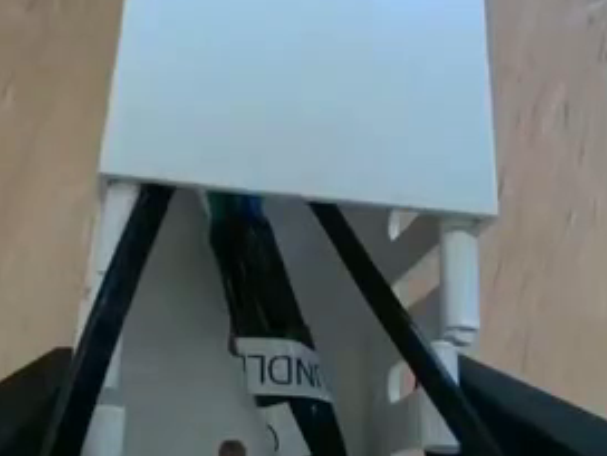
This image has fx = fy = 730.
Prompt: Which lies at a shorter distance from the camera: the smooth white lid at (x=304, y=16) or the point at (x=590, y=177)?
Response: smooth white lid at (x=304, y=16)

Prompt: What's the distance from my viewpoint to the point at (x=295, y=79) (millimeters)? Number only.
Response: 91

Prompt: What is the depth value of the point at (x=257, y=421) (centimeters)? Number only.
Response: 13.4

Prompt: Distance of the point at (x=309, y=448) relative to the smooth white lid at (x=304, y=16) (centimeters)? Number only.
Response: 6.7

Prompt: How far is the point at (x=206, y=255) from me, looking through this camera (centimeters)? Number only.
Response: 14.1

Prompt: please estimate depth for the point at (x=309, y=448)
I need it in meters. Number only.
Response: 0.119

